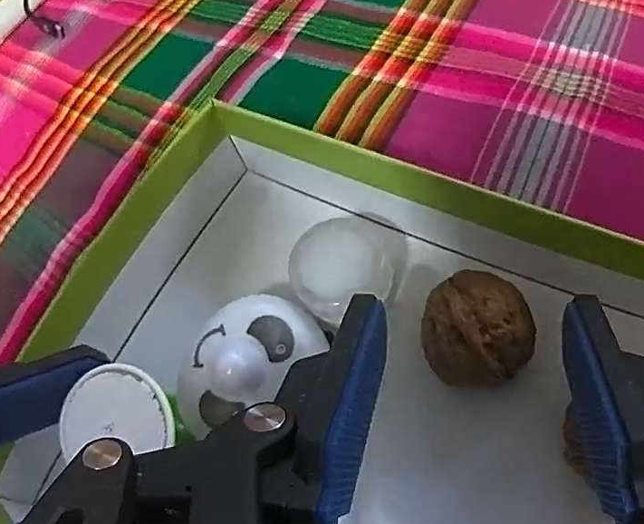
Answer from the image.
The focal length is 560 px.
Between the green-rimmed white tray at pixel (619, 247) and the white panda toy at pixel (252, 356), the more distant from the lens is the white panda toy.
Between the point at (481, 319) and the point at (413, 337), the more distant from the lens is the point at (413, 337).
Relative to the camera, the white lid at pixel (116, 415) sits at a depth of 12.7 centimeters.
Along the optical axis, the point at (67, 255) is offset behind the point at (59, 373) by 7.2 centimeters.
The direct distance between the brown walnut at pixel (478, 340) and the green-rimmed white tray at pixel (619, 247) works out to 3.9 centimeters.
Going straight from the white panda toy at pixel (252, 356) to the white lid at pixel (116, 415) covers 3.8 centimeters.
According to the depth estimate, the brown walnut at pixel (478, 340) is 12.4 centimeters from the camera.
